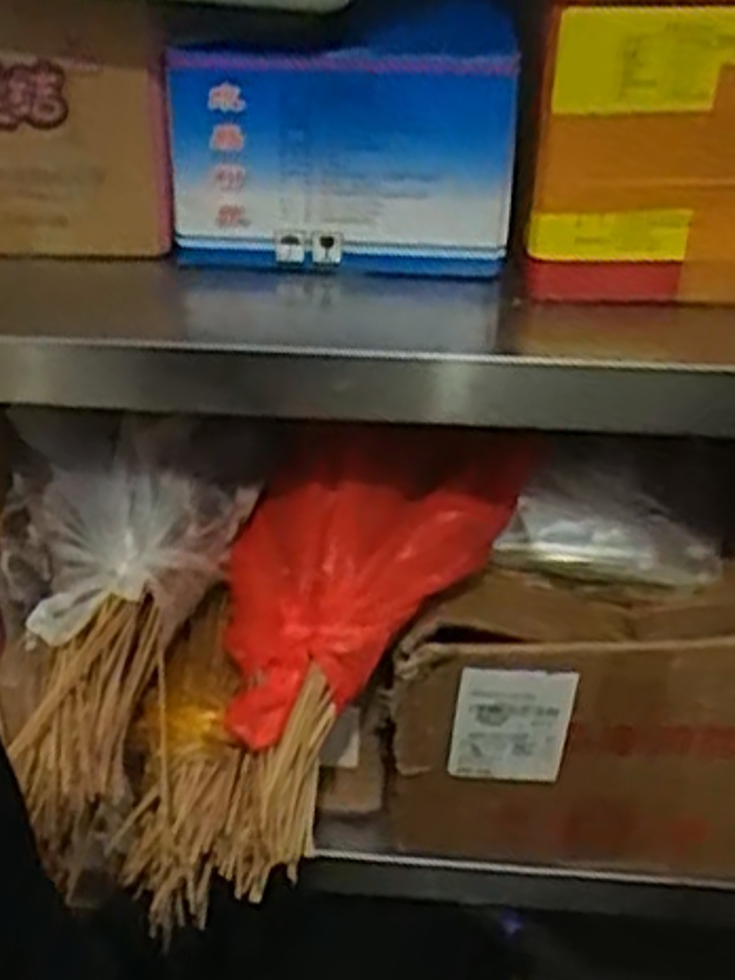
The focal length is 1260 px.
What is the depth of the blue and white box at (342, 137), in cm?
83.8
